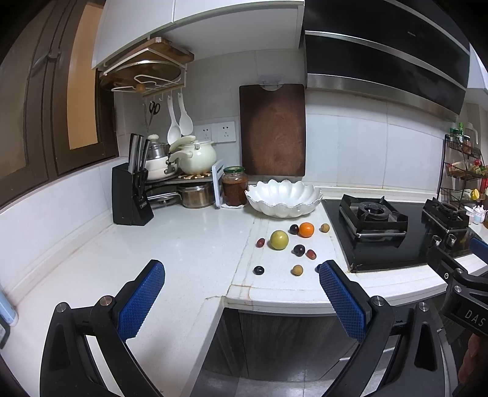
Q1. Turn the photo upside down with a half-turn. Is the jar then to the right or left of the knife block @ (x=130, y=195)?
A1. left

Q2. A box must be placed so both the jar and the knife block @ (x=130, y=195) are to its left in the image. Which one should it sit just beside, the knife block @ (x=130, y=195) or the jar?
A2. the jar

